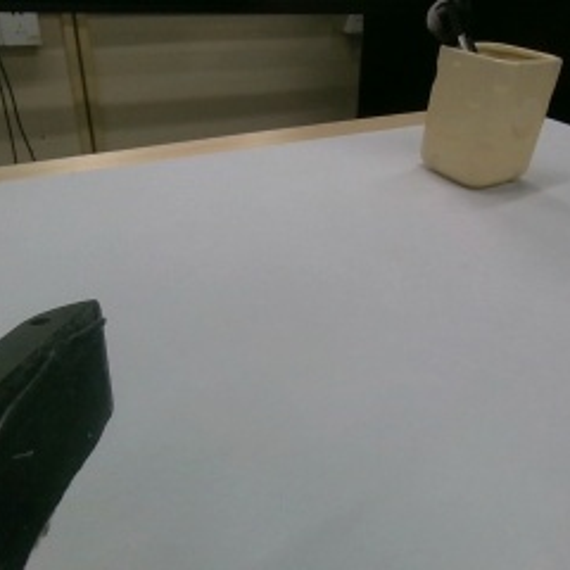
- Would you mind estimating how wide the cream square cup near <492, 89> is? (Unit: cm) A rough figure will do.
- About 10 cm.
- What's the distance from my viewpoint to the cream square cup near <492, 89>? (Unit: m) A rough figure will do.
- About 0.41 m.
